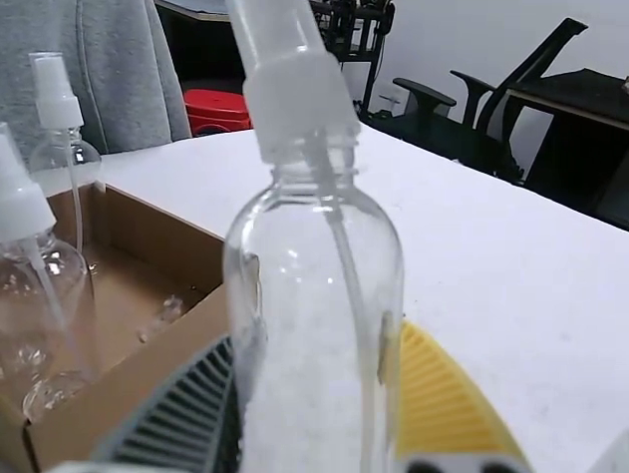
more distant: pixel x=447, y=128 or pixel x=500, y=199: Pixel x=447, y=128.
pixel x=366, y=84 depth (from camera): 2069 millimetres.
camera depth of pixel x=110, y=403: 205 millimetres.
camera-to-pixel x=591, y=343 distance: 339 millimetres.
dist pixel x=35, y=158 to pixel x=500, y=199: 488 millimetres.
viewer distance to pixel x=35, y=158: 271 millimetres.
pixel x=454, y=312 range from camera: 349 millimetres.
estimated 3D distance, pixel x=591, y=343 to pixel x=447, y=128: 1243 millimetres.
